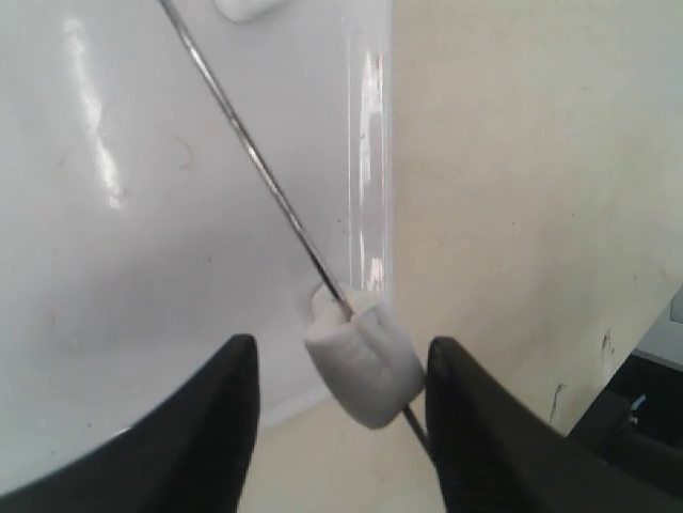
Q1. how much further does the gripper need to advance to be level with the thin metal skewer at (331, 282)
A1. roughly 9.6cm

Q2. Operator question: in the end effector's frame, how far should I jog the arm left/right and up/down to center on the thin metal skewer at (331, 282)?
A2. left: 0.5cm and down: 2.4cm

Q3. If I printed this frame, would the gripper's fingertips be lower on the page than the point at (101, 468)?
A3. no

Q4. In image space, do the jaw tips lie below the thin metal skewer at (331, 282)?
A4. yes

